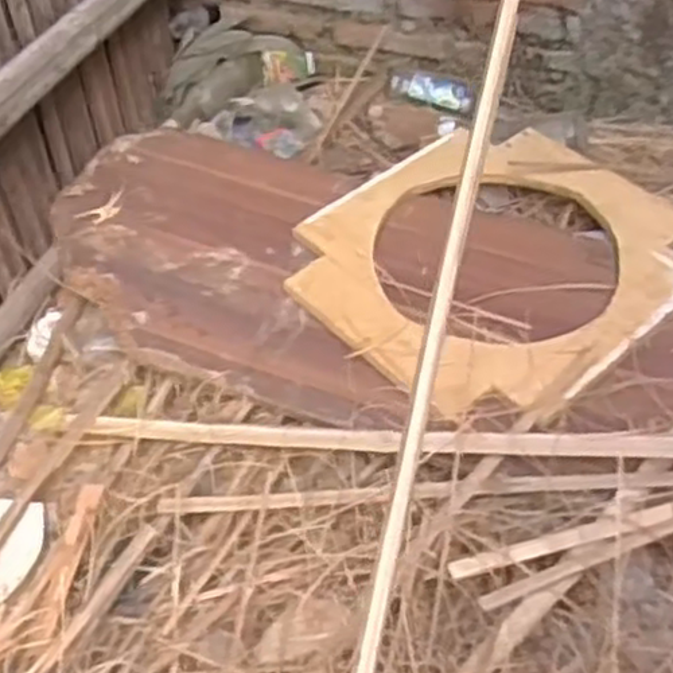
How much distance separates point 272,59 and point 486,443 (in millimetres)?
889

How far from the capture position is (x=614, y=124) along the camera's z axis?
4.997ft

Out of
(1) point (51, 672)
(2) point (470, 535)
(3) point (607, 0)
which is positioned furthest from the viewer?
(3) point (607, 0)

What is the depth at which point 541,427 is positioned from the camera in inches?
41.66

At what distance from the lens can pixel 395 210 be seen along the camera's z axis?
132.3 centimetres

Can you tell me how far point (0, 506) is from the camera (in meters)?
1.038

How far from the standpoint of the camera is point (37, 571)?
1.027 m

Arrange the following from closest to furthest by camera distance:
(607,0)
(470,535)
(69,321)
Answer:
(470,535) < (69,321) < (607,0)

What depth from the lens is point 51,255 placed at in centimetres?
130.7

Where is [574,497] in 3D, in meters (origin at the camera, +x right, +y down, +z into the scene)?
(0.254, 0.171, 1.010)

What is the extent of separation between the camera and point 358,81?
1520 mm

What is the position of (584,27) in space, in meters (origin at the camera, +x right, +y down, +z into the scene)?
(0.400, -0.497, 1.461)

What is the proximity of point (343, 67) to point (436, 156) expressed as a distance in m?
0.345

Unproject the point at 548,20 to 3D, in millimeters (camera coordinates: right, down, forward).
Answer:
(355, -527, 1517)

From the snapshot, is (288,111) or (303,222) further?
(288,111)

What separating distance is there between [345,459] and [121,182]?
0.595m

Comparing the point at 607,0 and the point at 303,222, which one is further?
the point at 607,0

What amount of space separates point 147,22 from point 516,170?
0.681m

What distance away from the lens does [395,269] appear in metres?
1.278

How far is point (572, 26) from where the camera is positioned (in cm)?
148.1

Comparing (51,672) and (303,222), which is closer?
(51,672)

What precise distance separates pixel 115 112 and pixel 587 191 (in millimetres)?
748

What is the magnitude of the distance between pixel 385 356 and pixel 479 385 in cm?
12.1
